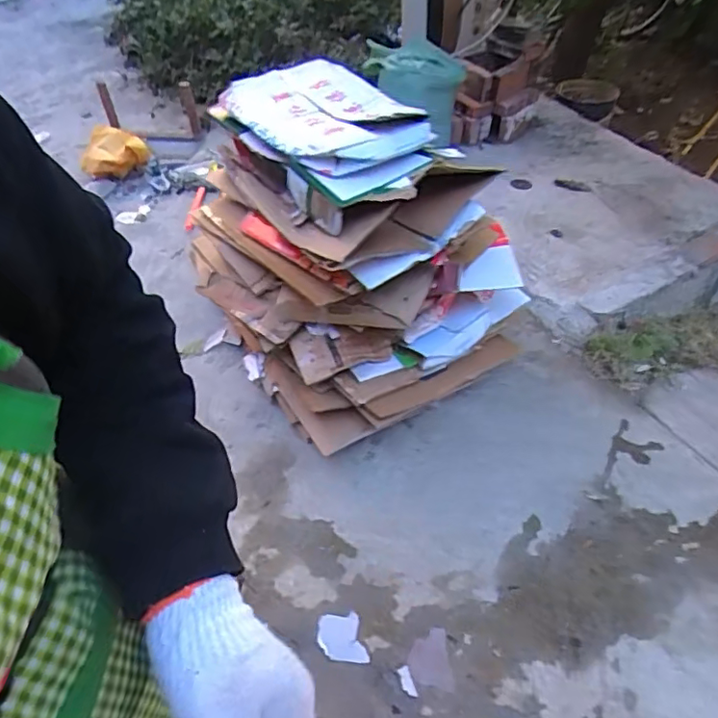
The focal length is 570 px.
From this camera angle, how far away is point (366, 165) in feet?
3.701

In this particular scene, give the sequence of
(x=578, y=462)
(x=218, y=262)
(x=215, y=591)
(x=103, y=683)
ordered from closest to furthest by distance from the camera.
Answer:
(x=215, y=591), (x=103, y=683), (x=578, y=462), (x=218, y=262)

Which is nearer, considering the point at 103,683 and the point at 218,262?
the point at 103,683

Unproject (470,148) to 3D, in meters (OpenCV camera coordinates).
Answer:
(0.491, -0.929, 2.510)

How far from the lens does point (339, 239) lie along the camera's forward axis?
1.166 meters

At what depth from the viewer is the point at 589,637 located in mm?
1162

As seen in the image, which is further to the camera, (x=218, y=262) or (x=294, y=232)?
(x=218, y=262)

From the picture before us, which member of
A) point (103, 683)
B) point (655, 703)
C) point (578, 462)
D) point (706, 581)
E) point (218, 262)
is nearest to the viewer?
point (103, 683)

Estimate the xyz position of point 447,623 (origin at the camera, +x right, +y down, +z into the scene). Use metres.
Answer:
(0.185, 0.555, 1.194)

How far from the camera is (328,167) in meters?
1.132

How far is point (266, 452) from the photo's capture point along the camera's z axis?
5.072 ft

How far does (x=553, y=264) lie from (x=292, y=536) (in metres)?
1.243

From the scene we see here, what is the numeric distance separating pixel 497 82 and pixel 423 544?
1.913 meters

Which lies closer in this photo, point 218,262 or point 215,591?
point 215,591

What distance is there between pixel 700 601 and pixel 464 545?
1.647 ft

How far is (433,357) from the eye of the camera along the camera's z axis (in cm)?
141.6

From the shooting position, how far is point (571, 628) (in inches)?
46.33

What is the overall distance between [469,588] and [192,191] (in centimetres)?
198.3

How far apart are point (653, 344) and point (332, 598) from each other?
1189 mm

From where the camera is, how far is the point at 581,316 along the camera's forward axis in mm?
1741

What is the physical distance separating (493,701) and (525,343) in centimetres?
100.1

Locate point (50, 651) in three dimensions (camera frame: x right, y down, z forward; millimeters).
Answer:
(-159, 150, 292)

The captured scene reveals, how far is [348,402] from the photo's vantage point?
4.639ft
